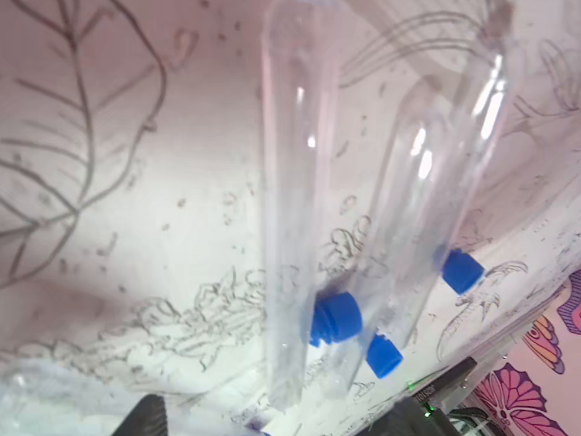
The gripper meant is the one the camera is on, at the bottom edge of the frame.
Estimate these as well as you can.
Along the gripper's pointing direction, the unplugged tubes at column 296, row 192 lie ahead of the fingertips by 1.1 inches.
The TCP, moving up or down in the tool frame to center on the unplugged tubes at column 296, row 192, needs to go 1.7 inches up.
